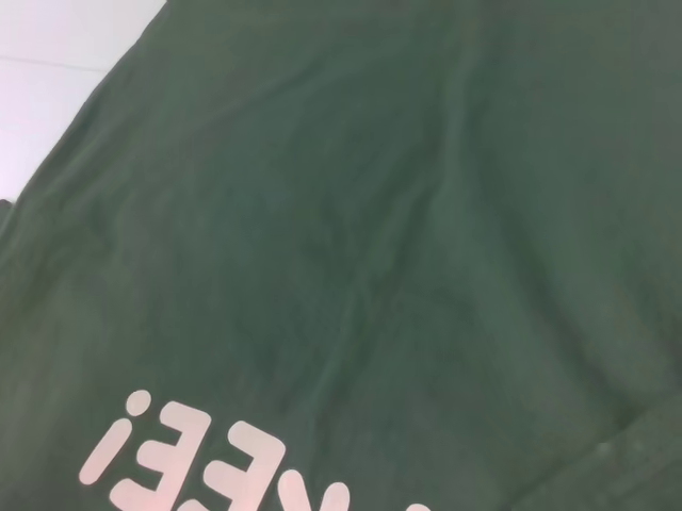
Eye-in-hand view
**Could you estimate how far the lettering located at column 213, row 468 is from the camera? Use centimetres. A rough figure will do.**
30 centimeters

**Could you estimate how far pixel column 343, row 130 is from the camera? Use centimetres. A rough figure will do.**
39 centimeters

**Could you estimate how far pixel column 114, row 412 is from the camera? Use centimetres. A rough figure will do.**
33 centimeters

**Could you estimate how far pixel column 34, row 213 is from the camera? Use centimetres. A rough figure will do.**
43 centimeters

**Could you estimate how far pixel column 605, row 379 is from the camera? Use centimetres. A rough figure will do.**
27 centimeters

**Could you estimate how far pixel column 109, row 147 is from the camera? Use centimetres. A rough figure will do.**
45 centimeters

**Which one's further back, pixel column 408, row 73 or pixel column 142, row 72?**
Pixel column 142, row 72

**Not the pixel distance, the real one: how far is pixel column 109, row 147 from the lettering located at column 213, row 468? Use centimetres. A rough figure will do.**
25 centimeters

